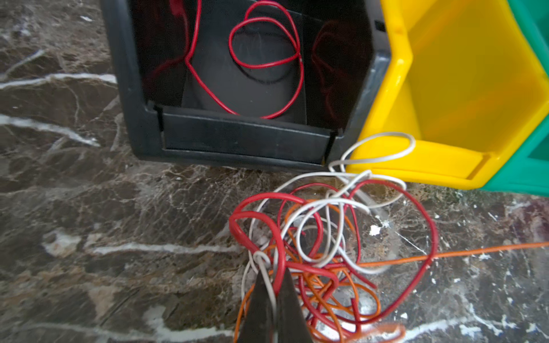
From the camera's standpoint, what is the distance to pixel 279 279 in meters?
0.079

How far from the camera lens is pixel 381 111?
4.03 inches

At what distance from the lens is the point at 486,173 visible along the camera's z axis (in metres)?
0.141

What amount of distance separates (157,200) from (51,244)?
0.054 meters

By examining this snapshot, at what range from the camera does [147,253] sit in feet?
0.370

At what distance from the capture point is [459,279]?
158 millimetres

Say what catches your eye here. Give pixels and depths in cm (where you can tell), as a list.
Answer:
- red cable (268, 59)
- black bin (238, 139): 10.5 cm

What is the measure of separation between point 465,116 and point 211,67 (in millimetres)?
207

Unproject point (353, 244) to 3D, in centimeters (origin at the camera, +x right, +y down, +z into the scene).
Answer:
(6.1, 5.1, 14.4)

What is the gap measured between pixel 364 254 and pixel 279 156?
0.098m

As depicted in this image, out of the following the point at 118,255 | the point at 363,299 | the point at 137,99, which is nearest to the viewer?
the point at 137,99

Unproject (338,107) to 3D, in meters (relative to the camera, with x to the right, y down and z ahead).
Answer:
(0.040, -0.036, 0.116)

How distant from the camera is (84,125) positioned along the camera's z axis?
124mm

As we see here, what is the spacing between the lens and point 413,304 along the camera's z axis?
0.143 metres

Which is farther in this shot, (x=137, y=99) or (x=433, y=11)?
(x=433, y=11)

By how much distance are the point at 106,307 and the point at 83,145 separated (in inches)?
3.56

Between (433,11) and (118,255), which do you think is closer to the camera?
(118,255)

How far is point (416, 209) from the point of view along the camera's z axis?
16.7 centimetres
